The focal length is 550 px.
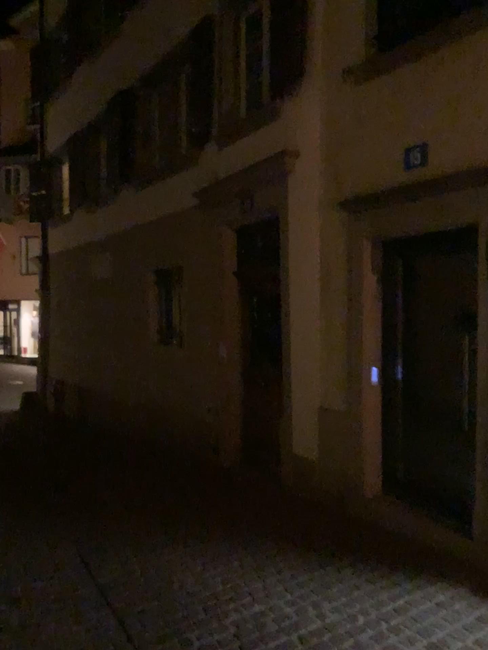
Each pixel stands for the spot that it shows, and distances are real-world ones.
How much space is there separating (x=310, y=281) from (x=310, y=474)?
1.64 meters

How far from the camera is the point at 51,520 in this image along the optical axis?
450 cm

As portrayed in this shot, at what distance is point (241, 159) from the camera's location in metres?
4.81

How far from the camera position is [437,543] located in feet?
11.6

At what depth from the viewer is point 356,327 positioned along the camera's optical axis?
4242 millimetres

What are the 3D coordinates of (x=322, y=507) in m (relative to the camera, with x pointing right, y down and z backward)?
(0.64, 1.53, -4.40)

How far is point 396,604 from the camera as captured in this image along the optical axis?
292 cm

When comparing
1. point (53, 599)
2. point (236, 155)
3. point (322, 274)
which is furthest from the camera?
point (236, 155)

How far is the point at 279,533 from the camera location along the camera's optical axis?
3951 millimetres

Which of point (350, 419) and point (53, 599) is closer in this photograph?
point (53, 599)

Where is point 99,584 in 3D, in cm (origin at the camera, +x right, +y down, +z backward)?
(-90, 166, -341)

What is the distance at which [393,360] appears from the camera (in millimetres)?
4027

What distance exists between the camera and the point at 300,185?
462 centimetres

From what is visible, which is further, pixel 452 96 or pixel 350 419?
pixel 350 419

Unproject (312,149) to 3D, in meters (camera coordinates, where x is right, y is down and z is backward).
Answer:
(0.58, -1.39, -4.52)

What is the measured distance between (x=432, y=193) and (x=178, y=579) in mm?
2936

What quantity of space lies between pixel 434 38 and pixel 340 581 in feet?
11.3

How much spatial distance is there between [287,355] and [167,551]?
1.87 metres

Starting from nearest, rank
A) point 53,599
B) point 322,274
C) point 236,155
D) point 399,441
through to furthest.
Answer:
1. point 53,599
2. point 399,441
3. point 322,274
4. point 236,155

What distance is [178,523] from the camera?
436 centimetres

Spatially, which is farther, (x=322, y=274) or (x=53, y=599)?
(x=322, y=274)

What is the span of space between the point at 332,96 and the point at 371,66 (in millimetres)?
391

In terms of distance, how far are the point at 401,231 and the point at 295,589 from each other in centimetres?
241
